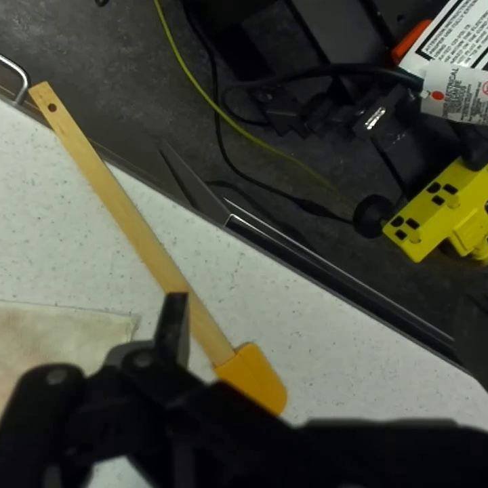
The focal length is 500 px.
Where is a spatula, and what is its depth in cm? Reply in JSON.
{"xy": [148, 245], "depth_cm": 32.5}
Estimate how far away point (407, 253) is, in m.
0.384
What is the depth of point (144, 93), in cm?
106.6
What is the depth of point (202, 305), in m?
0.343
